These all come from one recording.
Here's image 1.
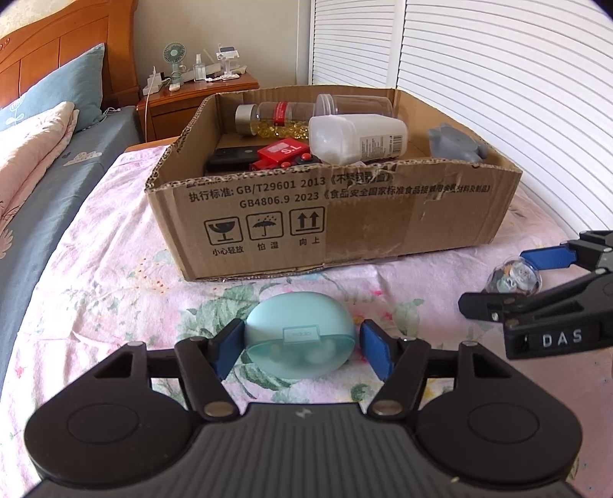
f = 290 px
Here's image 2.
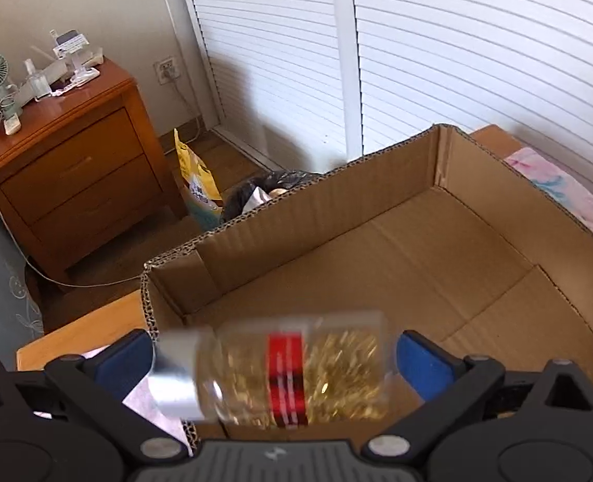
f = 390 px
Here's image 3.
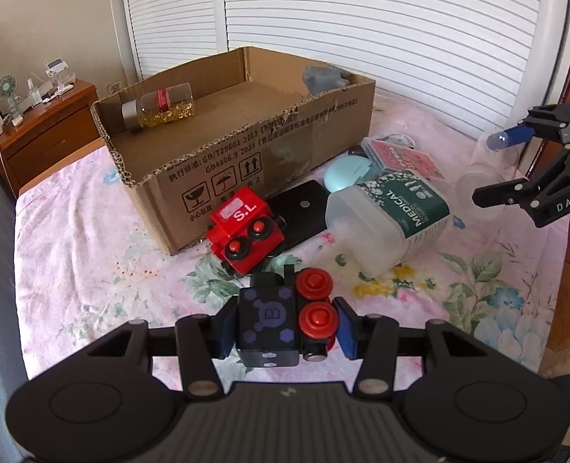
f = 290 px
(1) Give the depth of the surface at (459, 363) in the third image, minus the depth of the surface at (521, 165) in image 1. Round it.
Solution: -32 cm
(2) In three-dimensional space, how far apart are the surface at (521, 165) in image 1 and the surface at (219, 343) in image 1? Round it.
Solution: 54 cm
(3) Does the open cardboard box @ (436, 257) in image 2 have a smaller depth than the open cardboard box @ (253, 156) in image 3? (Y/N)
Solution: N
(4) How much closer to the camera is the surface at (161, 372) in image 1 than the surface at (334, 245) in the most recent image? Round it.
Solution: 14 cm
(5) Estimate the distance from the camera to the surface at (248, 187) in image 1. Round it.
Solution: 14 cm
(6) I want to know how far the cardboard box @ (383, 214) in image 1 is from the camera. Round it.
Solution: 17 cm
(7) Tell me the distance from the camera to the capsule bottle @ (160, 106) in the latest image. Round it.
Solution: 31 cm
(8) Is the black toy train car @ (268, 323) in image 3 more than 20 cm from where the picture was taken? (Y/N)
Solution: N
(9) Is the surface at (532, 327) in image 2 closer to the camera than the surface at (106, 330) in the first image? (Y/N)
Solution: N
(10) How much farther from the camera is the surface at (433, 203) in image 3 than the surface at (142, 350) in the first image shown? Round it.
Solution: 11 cm
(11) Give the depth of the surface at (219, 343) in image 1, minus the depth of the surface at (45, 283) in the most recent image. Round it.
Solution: -9 cm
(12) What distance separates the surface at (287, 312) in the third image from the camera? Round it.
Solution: 13 cm
